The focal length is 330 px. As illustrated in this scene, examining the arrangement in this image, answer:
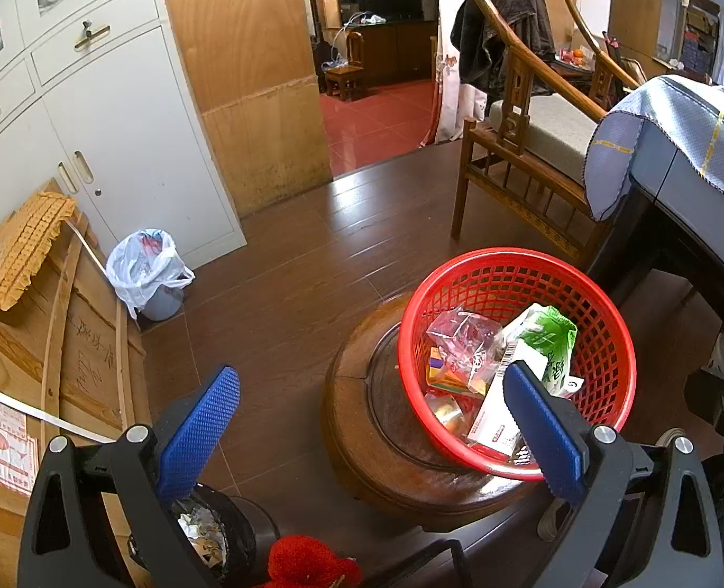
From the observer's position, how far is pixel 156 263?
2.712 feet

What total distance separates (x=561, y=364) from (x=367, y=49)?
3239 millimetres

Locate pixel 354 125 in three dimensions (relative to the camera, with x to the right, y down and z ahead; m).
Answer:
(-0.060, -1.206, 2.112)

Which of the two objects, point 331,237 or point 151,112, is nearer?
point 151,112

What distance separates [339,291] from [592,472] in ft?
3.173

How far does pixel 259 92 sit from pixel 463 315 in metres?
1.284

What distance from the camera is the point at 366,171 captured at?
148.9 centimetres

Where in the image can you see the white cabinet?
[107,120]

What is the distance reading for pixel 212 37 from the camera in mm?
841

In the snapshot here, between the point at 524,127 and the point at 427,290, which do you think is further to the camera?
the point at 524,127

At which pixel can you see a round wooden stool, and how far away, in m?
(371, 443), 0.359 m

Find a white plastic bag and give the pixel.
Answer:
[146,274]

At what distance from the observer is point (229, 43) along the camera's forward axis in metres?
0.891

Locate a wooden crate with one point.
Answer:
[27, 358]

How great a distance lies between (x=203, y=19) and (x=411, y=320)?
1.306 metres

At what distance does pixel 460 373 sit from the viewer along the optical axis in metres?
0.272

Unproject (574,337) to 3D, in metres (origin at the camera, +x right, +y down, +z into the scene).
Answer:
(0.203, 0.045, 0.263)

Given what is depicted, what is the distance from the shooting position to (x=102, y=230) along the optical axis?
794mm

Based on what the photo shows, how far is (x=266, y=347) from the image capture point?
89.8 cm

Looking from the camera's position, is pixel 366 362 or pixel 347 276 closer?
pixel 366 362

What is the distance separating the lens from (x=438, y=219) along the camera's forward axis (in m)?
1.197
